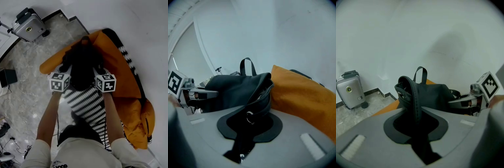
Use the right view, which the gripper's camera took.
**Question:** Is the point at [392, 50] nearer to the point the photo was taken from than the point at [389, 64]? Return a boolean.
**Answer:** True

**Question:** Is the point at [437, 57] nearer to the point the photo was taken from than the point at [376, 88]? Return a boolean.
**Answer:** True

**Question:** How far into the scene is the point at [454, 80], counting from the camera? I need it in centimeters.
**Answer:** The distance between the lens and the point at [454, 80] is 41.0 cm.

